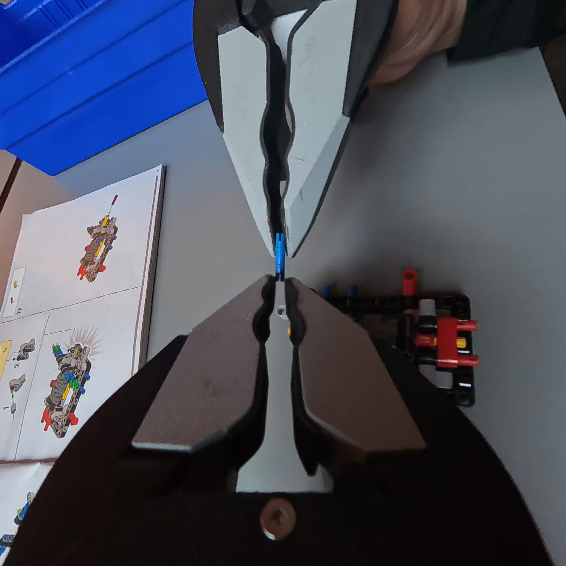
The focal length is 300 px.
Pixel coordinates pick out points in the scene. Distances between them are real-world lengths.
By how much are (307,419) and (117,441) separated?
4.2 centimetres

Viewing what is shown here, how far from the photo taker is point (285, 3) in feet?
0.471

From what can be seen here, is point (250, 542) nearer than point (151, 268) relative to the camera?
Yes

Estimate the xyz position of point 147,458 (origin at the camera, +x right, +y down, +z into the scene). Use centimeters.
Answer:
(-2.8, 3.7, 6.0)

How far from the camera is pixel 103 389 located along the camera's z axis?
22.3 cm

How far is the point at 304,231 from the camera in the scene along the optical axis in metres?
0.150

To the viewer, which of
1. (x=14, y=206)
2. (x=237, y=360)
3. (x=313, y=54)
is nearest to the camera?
(x=237, y=360)

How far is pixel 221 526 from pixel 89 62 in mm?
370

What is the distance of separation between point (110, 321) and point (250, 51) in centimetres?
21.3

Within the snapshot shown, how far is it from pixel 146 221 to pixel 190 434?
0.846ft

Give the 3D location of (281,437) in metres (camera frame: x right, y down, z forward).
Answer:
(-0.001, 0.091, 0.168)

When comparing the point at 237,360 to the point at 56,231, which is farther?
the point at 56,231

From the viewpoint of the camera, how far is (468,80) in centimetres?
22.4

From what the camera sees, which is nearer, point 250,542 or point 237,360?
point 250,542

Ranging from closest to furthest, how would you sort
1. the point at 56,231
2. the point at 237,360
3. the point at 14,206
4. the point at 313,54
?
the point at 237,360, the point at 313,54, the point at 56,231, the point at 14,206

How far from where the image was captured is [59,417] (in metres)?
0.226

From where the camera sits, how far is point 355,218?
8.30 inches

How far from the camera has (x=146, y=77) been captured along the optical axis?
304 mm

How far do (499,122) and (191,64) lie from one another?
26.2cm

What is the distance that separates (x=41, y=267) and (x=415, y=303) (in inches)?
14.01

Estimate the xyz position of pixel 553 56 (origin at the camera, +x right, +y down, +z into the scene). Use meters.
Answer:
(0.808, -0.665, 0.973)

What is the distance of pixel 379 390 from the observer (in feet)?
0.247

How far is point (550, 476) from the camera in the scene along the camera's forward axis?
0.123 metres
